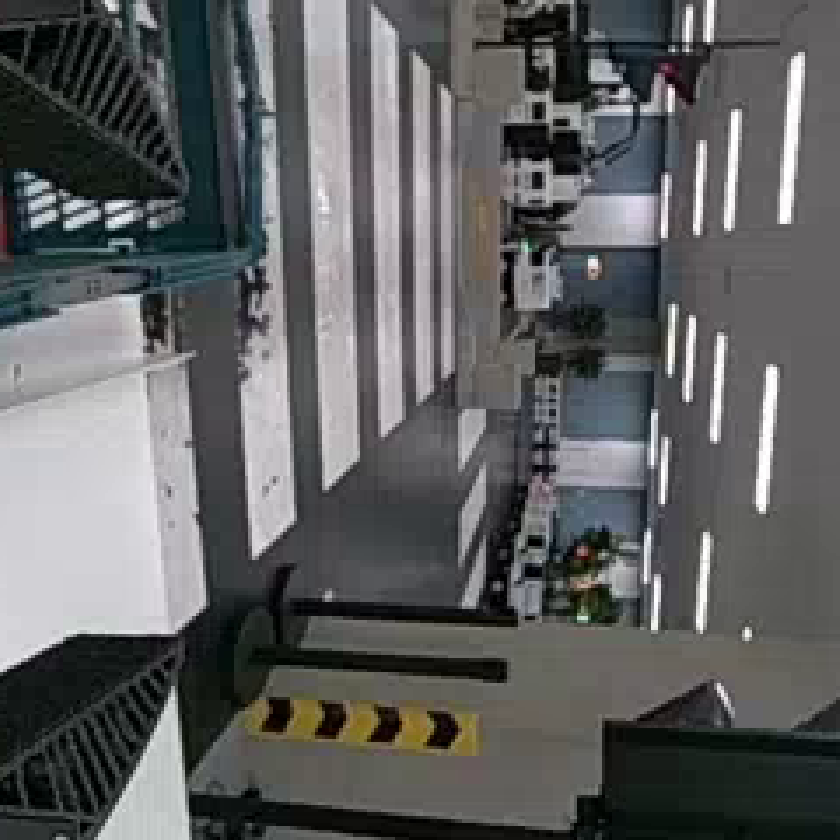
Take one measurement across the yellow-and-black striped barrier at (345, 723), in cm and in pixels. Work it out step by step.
True size: about 76.3 cm
Edges: (250, 714), (476, 736)
Apparent size = sqrt((476 - 250)^2 + (736 - 714)^2) = 227 px
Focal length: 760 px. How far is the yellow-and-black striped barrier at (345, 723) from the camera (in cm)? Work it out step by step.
Distance from the camera = focal length * true size / apparent size = 760 * 76.3 / 227 = 255.5 cm
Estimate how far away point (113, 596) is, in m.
0.567
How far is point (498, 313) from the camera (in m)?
7.393
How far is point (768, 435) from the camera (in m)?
6.222
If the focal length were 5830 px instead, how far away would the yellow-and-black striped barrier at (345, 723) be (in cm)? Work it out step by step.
Distance from the camera = focal length * true size / apparent size = 5830 * 76.3 / 227 = 1959.6 cm
